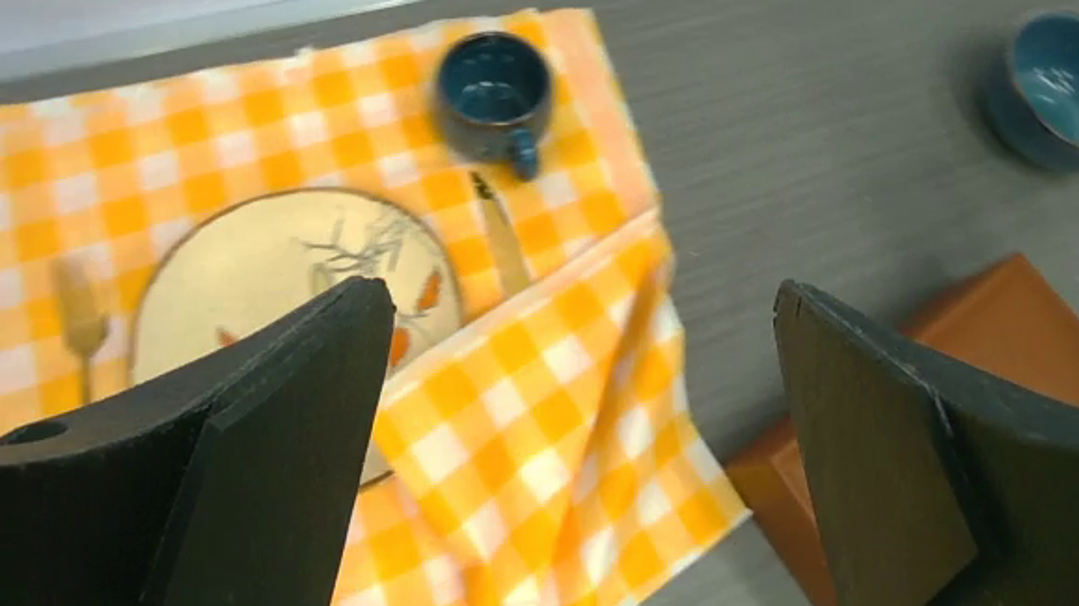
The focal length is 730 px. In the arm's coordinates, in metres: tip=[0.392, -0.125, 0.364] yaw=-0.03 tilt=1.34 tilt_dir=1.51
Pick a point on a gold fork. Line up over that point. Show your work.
Gold fork: at (81, 312)
Going straight down, the gripper lands at: (509, 472)
Error right in the image: about -0.268 m
Error up in the image: about 0.091 m
Image right, in the arm's axes = (cos(yaw), sin(yaw)) = (cos(-0.03), sin(-0.03)) = (1.000, -0.030)
Image up, in the arm's axes = (-sin(yaw), cos(yaw)) = (0.030, 1.000)
Move = error right * image right + error up * image up = -0.268 * (1.000, -0.030) + 0.091 * (0.030, 1.000) = (-0.265, 0.099) m
New position = tip + move = (0.392, -0.125) + (-0.265, 0.099) = (0.127, -0.026) m
Distance to move = sqrt((-0.265)^2 + 0.099^2) = 0.283 m
Already lined up (within 0.02 m)? 0.283 >= 0.02, so no
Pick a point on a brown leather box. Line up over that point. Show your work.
Brown leather box: at (999, 321)
Going straight down, the gripper lands at: (509, 472)
Error right in the image: about 0.298 m
Error up in the image: about 0.084 m
Image right, in the arm's axes = (cos(yaw), sin(yaw)) = (cos(-0.03), sin(-0.03)) = (1.000, -0.030)
Image up, in the arm's axes = (-sin(yaw), cos(yaw)) = (0.030, 1.000)
Move = error right * image right + error up * image up = 0.298 * (1.000, -0.030) + 0.084 * (0.030, 1.000) = (0.301, 0.075) m
New position = tip + move = (0.392, -0.125) + (0.301, 0.075) = (0.693, -0.050) m
Distance to move = sqrt(0.301^2 + 0.075^2) = 0.310 m
Already lined up (within 0.02 m)? 0.310 >= 0.02, so no
